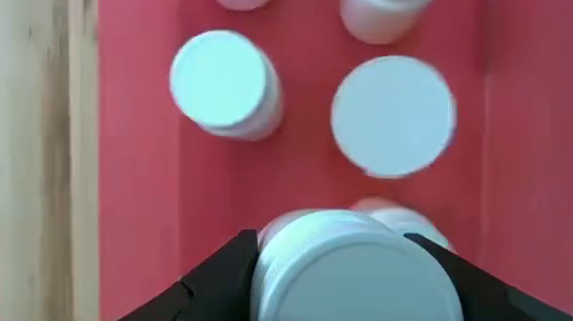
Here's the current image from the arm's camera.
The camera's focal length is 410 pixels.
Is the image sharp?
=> No, it's rather blurry.
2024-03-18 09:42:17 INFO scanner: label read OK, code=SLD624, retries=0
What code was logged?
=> The logged code was SLD624.
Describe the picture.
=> Seen from above, a black gripper is around a white-topped container, with other white-topped containers nearby on a red surface.
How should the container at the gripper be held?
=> By its sides, gently but firmly.
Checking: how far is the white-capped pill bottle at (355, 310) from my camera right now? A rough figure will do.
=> 6 centimetres
